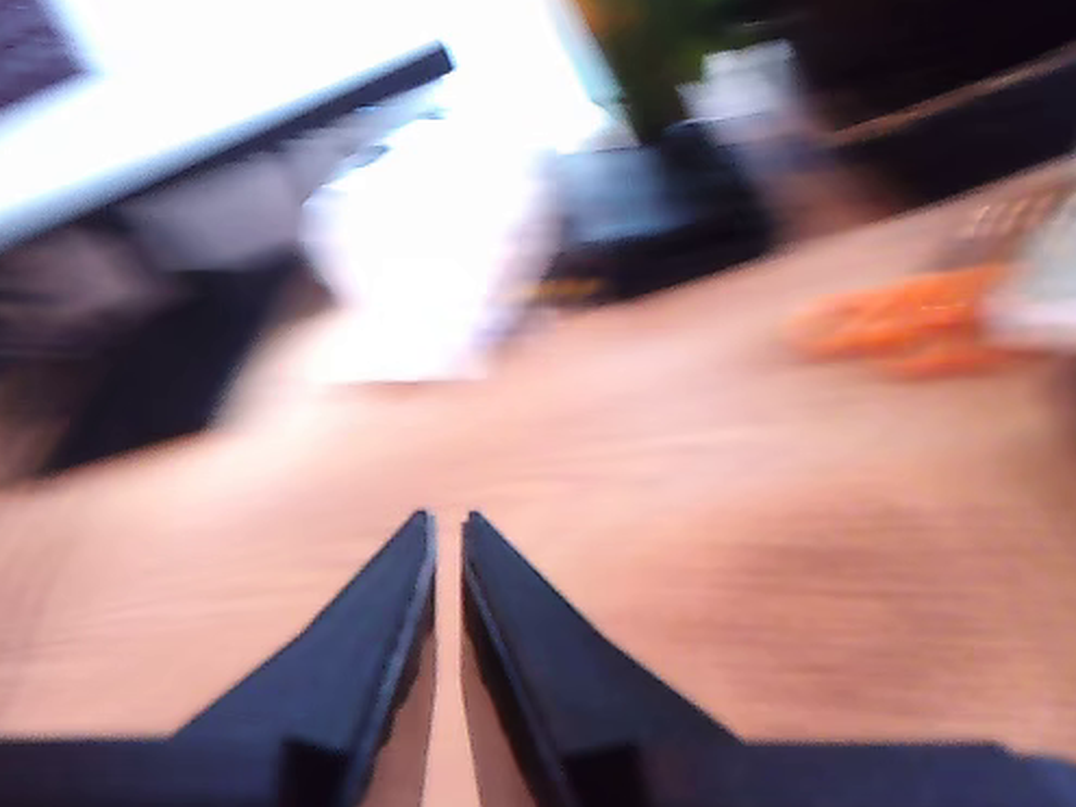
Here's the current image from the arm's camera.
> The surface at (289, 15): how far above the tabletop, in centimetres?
Its height is 15.4 cm.
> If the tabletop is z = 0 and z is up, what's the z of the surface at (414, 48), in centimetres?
It's 12.3 cm up.
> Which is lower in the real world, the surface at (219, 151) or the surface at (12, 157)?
The surface at (219, 151) is lower.
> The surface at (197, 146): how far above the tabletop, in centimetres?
Its height is 11.9 cm.
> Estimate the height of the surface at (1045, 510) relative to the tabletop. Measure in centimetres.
It's 0.0 cm up.
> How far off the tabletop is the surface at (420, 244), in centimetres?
Its height is 3.6 cm.
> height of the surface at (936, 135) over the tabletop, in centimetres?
Its height is 2.8 cm.
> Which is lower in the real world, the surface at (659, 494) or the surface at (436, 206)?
The surface at (659, 494) is lower.
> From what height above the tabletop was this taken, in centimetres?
The camera is at 22.7 cm.
